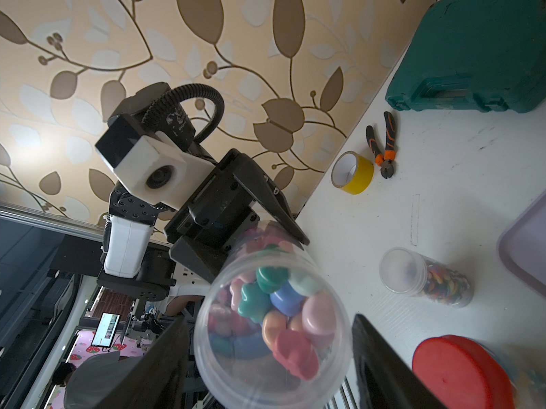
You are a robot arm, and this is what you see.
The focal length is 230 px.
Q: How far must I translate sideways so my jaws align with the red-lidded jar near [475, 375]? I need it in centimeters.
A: Probably 17.8 cm to the right.
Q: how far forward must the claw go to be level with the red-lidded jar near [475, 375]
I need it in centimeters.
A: Approx. 5.0 cm.
